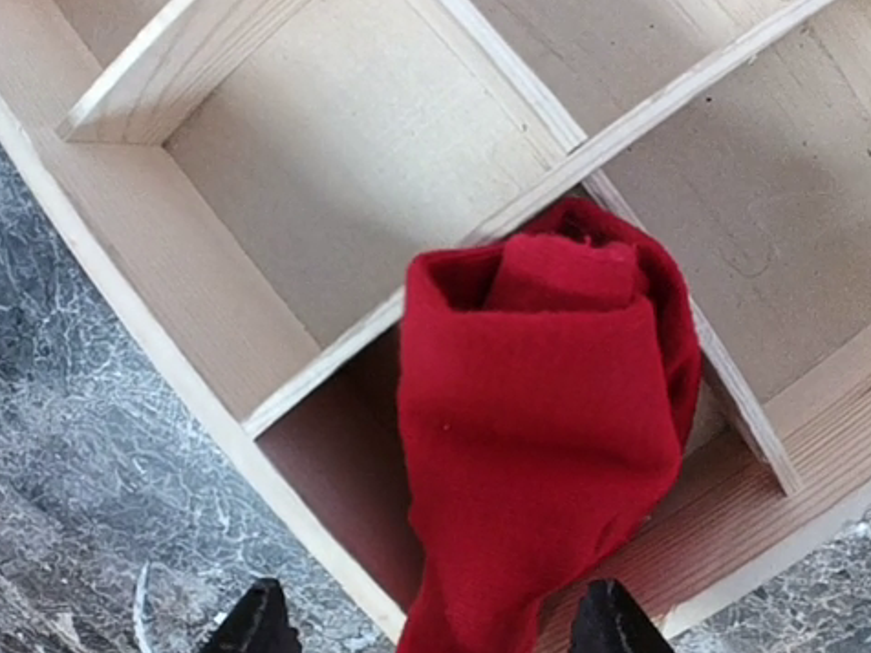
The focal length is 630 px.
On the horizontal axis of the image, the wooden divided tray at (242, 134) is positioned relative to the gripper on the left.
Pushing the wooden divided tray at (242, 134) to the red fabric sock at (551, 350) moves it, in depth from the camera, closer
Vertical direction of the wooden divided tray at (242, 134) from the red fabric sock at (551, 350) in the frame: up
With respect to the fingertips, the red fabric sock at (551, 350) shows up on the right side of the frame.
